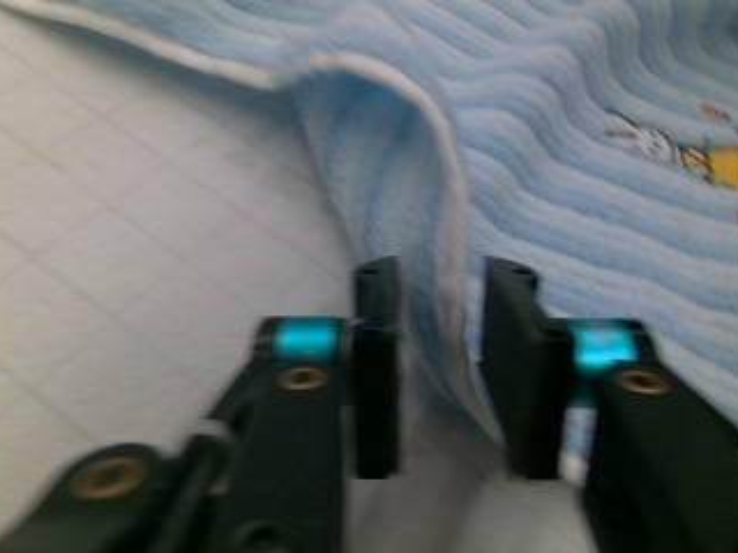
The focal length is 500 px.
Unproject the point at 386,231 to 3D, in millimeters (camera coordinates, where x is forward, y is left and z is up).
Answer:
(115, -4, 10)

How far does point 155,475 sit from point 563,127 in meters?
0.170

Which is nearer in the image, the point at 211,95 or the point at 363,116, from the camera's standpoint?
the point at 363,116

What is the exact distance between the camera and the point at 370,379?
74mm

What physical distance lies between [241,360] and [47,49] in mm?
113

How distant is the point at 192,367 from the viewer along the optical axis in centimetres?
10.9

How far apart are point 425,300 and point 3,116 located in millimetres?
121

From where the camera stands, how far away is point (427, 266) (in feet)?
0.333

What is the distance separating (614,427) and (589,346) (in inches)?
0.58

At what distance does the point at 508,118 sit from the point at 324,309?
9.5cm

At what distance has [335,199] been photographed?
12.6cm

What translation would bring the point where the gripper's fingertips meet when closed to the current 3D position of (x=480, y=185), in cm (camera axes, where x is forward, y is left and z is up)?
(3.0, -1.7, 3.4)

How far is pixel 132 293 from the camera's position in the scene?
11.5 cm

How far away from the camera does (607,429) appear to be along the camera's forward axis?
0.064 meters

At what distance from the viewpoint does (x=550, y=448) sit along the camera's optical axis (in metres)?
0.077

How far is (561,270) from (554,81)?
0.286ft

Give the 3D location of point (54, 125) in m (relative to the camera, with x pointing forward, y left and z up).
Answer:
(0.135, 0.083, 0.040)

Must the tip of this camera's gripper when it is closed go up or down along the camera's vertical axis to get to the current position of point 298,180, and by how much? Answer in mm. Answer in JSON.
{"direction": "up", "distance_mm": 34}

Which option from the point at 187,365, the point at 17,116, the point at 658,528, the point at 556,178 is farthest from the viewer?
the point at 556,178

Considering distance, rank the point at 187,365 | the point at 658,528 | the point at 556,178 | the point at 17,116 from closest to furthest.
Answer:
the point at 658,528 → the point at 187,365 → the point at 17,116 → the point at 556,178

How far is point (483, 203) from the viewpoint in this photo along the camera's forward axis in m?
0.140

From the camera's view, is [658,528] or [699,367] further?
[699,367]

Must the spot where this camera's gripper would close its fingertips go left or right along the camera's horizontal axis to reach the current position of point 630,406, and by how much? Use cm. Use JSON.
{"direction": "right", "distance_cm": 1.8}

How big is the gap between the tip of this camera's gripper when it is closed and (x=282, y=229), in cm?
4.6

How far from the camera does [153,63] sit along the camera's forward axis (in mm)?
154

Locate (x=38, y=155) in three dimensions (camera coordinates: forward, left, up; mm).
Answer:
(129, 83, 31)

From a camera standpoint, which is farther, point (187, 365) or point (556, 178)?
point (556, 178)
